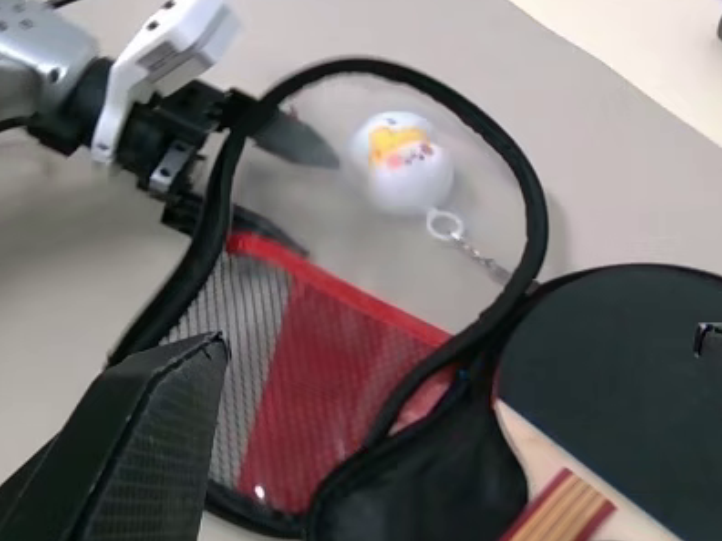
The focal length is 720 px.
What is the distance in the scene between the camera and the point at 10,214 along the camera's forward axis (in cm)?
40.4

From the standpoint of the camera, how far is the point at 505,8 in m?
0.64

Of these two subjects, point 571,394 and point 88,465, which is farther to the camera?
point 571,394

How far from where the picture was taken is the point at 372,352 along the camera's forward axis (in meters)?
0.34

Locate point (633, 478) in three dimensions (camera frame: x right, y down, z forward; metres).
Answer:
(0.115, 0.088, 0.297)

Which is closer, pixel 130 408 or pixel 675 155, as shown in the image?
pixel 130 408

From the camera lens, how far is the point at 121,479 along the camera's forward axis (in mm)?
69

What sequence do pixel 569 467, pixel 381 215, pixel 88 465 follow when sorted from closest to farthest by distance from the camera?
pixel 88 465 < pixel 569 467 < pixel 381 215

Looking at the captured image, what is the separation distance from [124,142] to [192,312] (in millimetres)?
95

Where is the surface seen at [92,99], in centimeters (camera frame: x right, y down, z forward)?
(-13.2, -8.4, 36.3)

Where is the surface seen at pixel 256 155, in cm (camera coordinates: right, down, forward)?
(-6.4, -7.0, 45.1)

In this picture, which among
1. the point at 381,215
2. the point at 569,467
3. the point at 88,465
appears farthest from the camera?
the point at 381,215

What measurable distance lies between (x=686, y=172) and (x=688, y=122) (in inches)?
3.72

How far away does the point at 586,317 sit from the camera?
361 millimetres

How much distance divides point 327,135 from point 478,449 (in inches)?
9.48

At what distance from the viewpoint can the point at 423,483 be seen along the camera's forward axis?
29.3 centimetres

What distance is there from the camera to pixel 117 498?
0.222ft

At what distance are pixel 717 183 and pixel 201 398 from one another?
46.5 cm

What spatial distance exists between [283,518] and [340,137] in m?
0.26

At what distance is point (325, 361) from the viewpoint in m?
0.33

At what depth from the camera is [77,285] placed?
37.2 cm

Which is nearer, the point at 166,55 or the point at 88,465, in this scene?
the point at 88,465

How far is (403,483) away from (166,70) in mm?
226
